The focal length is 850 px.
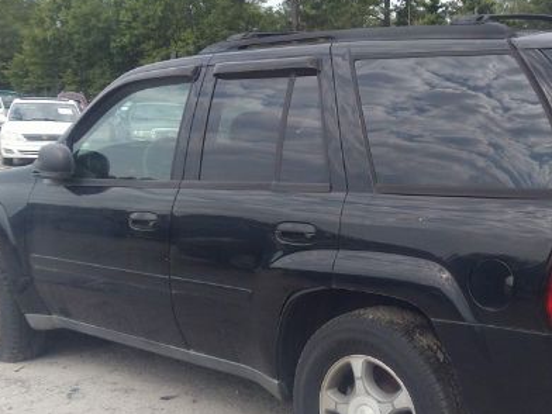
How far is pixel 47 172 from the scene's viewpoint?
492 centimetres

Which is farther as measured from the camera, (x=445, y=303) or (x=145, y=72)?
(x=145, y=72)

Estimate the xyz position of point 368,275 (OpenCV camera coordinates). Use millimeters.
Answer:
(360, 266, 3302)

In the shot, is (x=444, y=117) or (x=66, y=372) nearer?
(x=444, y=117)

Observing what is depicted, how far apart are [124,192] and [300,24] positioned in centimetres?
4200

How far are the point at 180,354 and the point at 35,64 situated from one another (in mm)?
48892

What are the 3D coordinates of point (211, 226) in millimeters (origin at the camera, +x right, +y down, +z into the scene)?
(-290, 90, 4009)

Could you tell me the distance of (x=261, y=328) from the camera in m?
3.84

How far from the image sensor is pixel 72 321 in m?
5.09

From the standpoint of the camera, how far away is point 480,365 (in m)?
3.01

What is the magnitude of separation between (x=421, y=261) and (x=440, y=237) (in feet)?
0.39

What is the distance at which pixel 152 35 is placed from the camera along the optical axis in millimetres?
44445

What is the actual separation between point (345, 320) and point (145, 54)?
4292cm

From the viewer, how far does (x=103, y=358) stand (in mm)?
5715

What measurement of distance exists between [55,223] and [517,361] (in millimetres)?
2981

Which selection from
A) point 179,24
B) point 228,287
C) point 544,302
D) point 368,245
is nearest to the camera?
point 544,302

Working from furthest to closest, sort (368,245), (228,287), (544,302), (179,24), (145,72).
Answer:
(179,24), (145,72), (228,287), (368,245), (544,302)

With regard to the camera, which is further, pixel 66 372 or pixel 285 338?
pixel 66 372

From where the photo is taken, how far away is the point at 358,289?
336cm

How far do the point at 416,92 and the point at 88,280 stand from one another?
7.48ft

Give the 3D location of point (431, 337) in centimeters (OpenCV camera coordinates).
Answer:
(61, 51, 326)

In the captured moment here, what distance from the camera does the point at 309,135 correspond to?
3753 mm

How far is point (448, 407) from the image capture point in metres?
3.15
